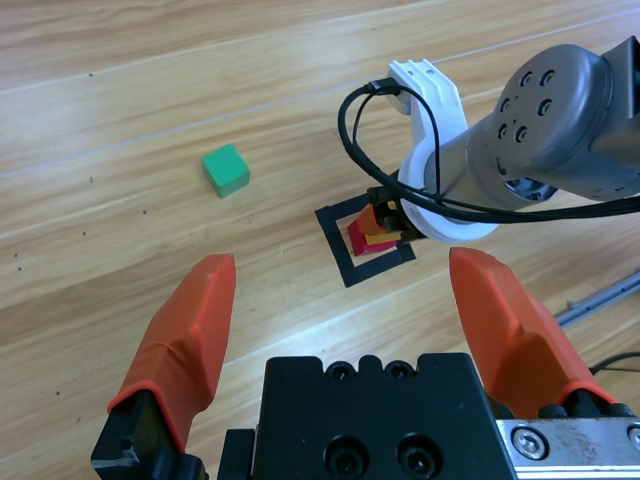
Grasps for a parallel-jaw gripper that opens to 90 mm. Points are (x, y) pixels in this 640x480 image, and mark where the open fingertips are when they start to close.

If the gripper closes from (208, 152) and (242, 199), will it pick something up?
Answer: Yes

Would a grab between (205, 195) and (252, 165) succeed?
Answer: Yes

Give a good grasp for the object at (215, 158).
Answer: [[202, 188], [248, 162]]

